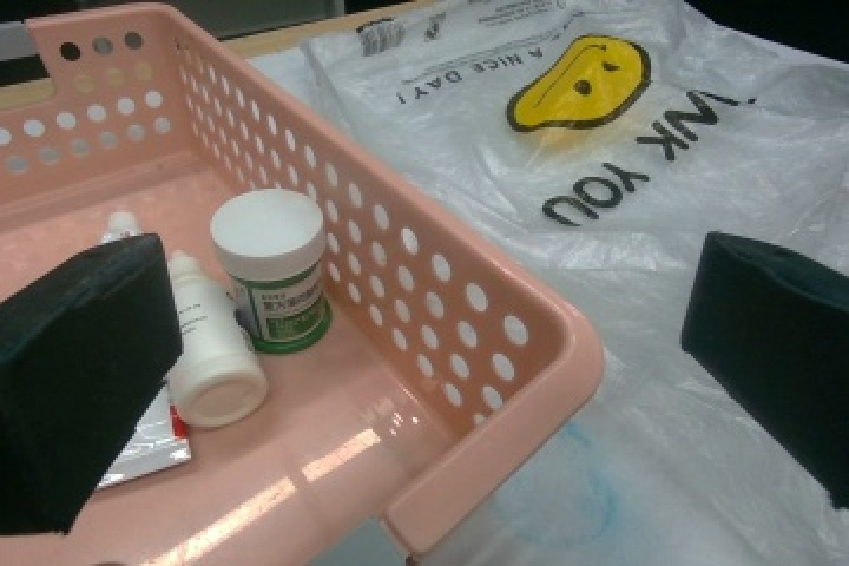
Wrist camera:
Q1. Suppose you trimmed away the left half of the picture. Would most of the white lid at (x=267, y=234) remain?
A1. no

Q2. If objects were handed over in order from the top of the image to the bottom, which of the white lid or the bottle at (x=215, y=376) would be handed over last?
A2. the bottle

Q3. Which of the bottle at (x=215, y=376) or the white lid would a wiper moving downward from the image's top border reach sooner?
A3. the white lid

